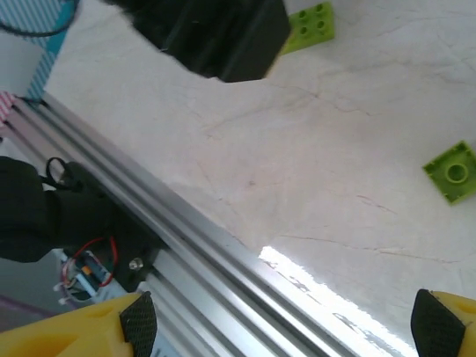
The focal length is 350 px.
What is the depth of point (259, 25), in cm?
19.7
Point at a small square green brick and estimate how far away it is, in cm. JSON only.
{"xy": [458, 172], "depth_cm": 22.6}
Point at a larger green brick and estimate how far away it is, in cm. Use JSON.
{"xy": [311, 23], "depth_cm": 30.3}
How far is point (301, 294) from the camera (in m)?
0.29
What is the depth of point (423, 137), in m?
0.26
